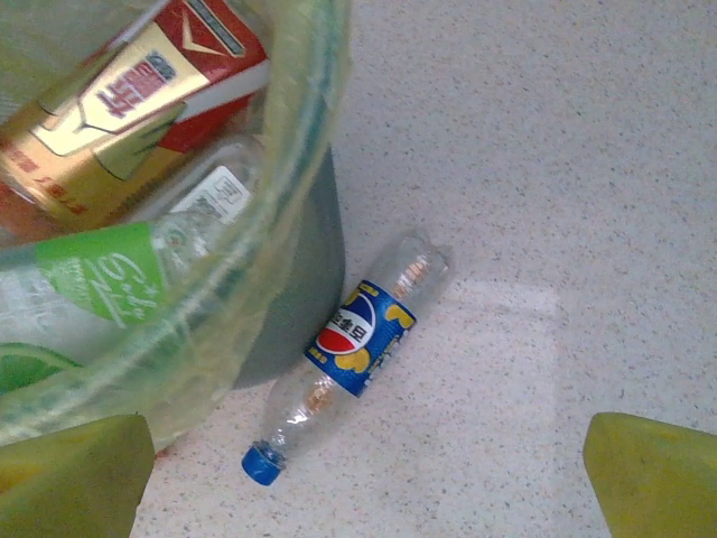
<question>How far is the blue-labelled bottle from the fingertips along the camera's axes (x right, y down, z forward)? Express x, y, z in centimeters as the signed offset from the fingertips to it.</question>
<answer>(-3.9, 6.3, 23.6)</answer>
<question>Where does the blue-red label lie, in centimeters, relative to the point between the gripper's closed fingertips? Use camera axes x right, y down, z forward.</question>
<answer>(0.8, 0.2, 24.1)</answer>
